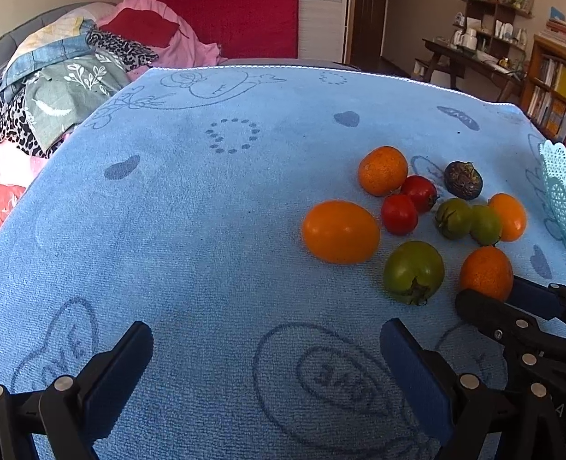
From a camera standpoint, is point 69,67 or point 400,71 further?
point 400,71

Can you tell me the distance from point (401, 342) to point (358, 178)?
0.141 meters

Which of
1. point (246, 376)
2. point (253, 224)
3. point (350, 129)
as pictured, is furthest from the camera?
point (350, 129)

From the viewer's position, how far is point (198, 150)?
236mm

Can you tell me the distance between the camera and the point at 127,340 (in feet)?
0.283

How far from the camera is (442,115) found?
34.5cm

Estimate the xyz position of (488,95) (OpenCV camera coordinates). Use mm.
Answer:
(1791, -1178, 1771)

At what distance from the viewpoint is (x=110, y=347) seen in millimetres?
117

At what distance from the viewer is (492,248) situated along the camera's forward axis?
139 millimetres

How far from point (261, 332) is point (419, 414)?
0.085 m

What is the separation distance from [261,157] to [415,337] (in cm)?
17.6

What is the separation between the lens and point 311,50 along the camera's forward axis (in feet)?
9.097

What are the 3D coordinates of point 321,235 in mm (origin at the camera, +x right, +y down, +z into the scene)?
(20, 3, 147)

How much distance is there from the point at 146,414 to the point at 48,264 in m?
0.126

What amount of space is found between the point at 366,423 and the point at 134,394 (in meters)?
0.109

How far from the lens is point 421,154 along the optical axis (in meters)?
0.260

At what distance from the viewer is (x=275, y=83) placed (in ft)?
1.161

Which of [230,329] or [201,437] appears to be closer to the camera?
[201,437]

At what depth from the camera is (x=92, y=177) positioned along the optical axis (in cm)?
20.8

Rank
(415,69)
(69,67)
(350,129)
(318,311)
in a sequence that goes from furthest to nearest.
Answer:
(415,69), (69,67), (350,129), (318,311)

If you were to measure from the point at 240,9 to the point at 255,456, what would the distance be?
316.8cm

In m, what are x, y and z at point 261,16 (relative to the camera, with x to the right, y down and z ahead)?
(-0.179, -2.163, 2.275)
